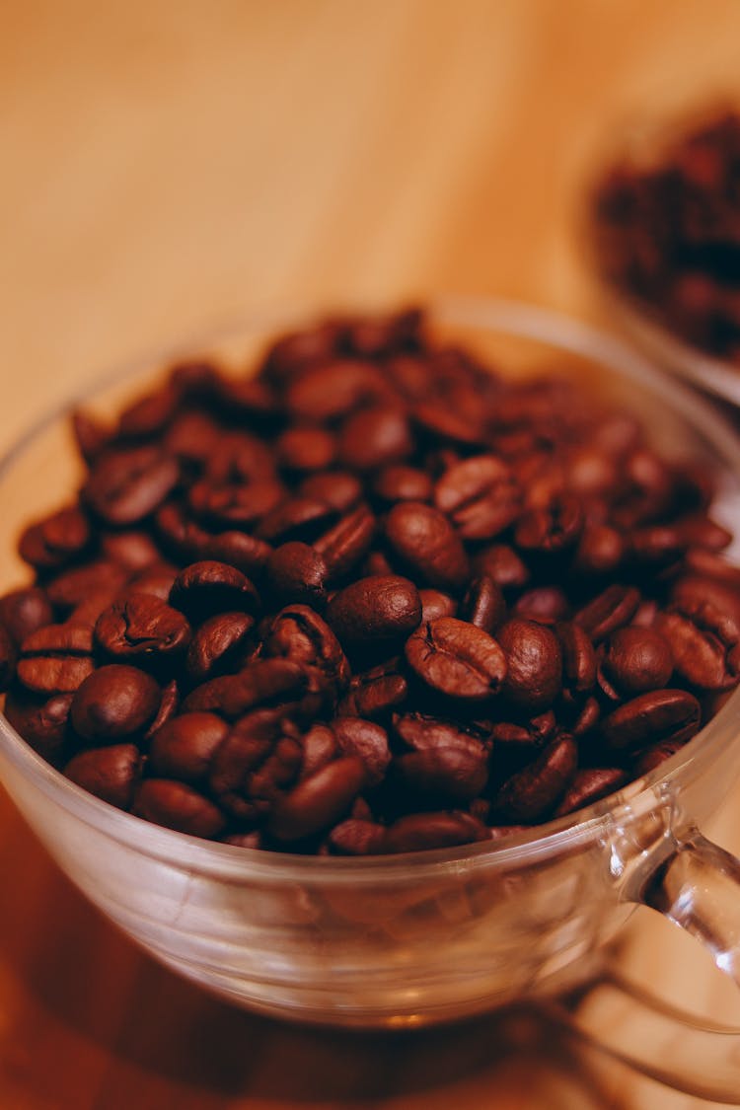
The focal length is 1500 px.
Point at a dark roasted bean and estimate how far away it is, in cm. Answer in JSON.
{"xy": [457, 659], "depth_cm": 15.2}
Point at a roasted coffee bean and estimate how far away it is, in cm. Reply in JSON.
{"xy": [249, 689], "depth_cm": 14.7}
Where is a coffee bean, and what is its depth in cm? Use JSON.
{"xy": [651, 720], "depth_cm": 15.2}
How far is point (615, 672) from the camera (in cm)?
15.7
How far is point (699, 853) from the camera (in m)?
0.144
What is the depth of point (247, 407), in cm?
19.4
